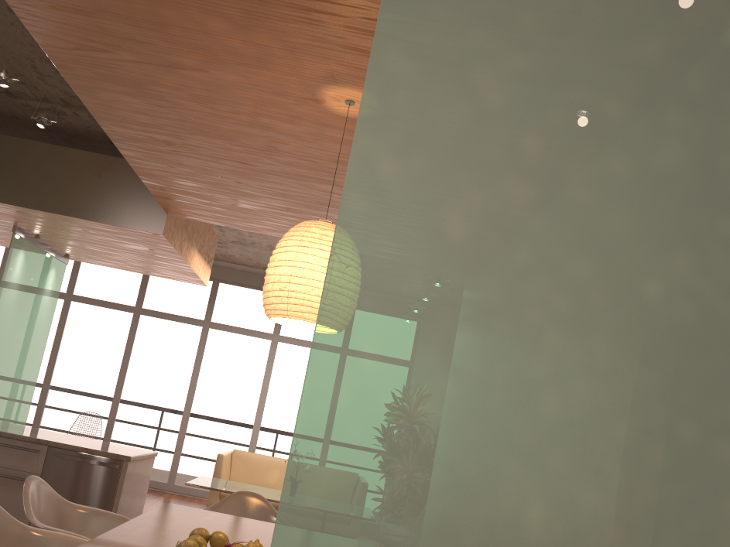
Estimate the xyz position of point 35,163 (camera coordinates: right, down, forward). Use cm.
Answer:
(-272, -90, 568)

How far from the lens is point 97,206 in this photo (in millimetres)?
5630

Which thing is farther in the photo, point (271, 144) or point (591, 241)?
point (271, 144)

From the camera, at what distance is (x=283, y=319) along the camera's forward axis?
3045mm

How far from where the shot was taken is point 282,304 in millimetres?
2754

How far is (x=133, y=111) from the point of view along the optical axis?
3698 mm

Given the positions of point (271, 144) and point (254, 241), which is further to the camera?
point (254, 241)

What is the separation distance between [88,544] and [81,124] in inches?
170

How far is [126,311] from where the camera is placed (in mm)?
9831

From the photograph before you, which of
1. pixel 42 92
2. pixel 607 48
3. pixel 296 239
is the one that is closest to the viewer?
pixel 607 48

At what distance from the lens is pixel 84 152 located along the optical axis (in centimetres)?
572

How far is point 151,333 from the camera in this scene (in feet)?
32.1

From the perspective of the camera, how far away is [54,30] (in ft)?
9.85

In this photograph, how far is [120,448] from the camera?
4965 mm

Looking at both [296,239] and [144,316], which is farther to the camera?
[144,316]

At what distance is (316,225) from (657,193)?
8.82 ft

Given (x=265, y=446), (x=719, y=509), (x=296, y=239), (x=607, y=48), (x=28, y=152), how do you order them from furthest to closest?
1. (x=265, y=446)
2. (x=28, y=152)
3. (x=296, y=239)
4. (x=607, y=48)
5. (x=719, y=509)

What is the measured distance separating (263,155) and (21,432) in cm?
271

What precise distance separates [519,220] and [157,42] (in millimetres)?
3038

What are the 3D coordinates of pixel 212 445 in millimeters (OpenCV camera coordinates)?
(-2171, 2439, 9493)

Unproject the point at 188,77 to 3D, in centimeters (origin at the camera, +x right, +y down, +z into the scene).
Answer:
(-81, -89, 320)

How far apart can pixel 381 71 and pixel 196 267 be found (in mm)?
7002

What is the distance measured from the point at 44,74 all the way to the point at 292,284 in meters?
3.28
